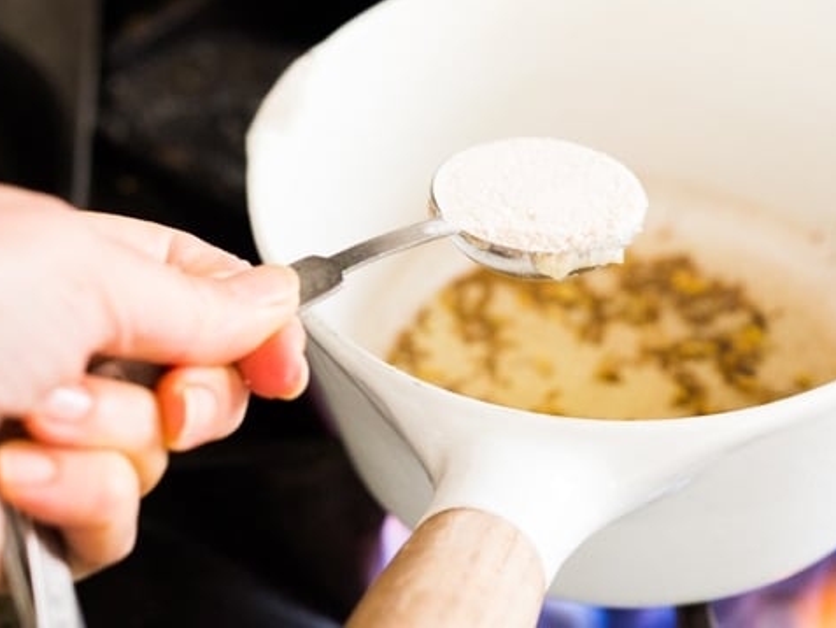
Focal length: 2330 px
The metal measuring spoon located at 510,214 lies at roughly 46.6 cm from the camera.
